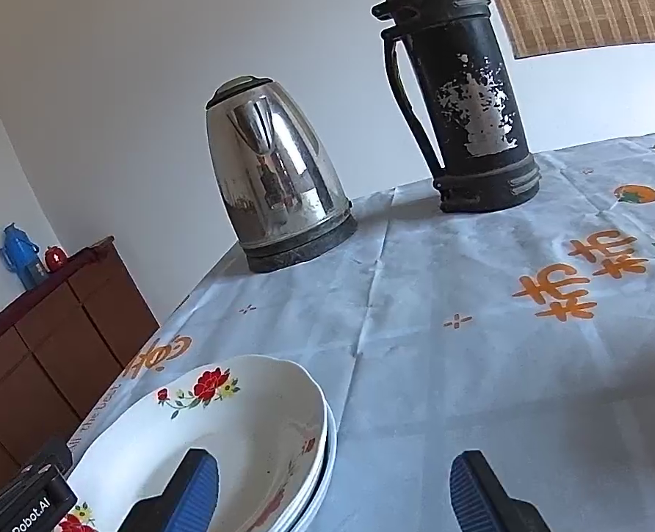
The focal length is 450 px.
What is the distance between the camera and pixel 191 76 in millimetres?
1834

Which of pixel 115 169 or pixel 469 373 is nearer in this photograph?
pixel 469 373

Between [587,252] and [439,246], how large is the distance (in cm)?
15.8

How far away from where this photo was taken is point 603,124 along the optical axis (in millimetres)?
1520

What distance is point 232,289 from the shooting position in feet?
1.86

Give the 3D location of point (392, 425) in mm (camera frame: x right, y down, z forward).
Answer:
(38, 91, 247)

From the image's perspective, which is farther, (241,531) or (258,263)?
(258,263)

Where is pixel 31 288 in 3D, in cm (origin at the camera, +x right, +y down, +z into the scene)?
(-153.0, 5.7, 198.2)

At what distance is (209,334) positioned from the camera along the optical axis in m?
0.47

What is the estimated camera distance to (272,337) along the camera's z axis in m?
0.41

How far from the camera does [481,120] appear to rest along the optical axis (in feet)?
1.52

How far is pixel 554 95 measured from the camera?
153.7 centimetres

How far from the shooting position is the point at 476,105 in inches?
18.01

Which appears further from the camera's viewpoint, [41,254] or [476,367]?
[41,254]

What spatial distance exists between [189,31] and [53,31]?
864mm

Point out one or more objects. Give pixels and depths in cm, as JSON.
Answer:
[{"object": "kettle", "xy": [276, 180], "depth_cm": 55.4}, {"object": "tablecloth", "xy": [474, 364], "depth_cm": 26.9}, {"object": "black flask", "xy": [463, 85], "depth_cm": 45.1}]

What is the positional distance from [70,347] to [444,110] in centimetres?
203.3

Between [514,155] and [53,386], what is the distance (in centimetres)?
203.6
